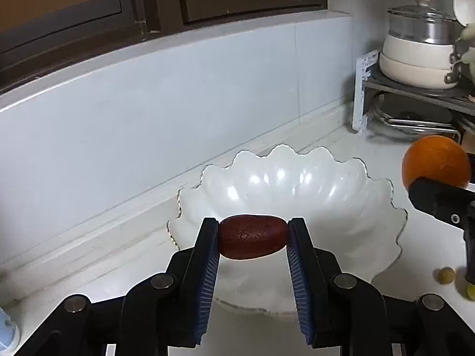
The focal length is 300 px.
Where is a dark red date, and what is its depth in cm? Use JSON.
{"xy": [244, 235], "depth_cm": 11.5}
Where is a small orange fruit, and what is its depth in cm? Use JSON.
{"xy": [435, 157], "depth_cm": 14.3}
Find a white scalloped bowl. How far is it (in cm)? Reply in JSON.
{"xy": [350, 216], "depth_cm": 38.4}
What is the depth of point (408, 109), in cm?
62.8
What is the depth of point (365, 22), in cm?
60.4
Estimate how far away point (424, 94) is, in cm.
46.0
